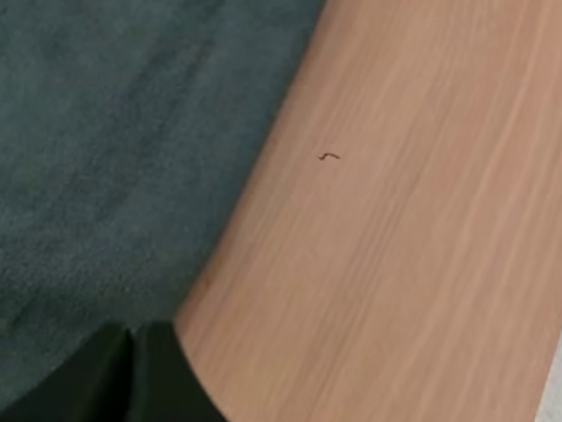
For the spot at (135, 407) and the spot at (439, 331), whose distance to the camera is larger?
The spot at (439, 331)
